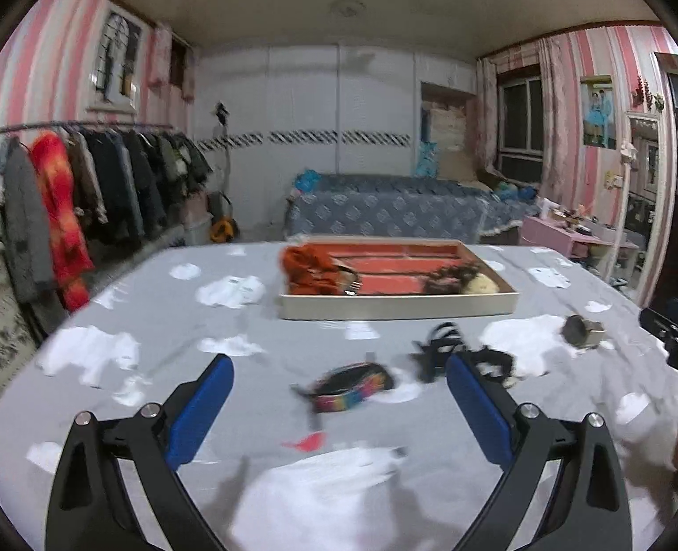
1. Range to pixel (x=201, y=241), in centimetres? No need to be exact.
275
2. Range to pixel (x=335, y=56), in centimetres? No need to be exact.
269
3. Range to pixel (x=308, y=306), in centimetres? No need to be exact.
33
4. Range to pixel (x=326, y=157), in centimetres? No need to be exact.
329
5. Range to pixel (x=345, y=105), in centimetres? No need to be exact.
300
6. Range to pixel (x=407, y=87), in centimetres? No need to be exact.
292
